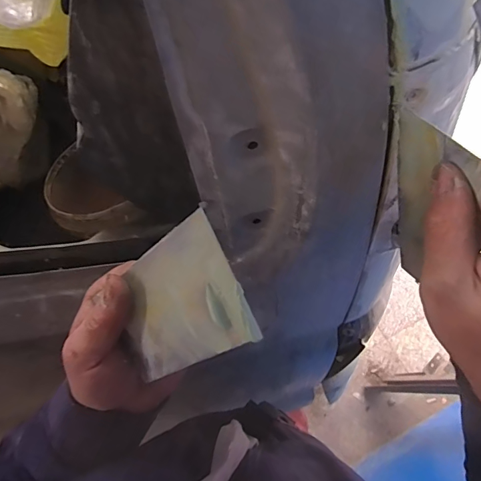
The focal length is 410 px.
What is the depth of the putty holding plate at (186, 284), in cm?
25.4
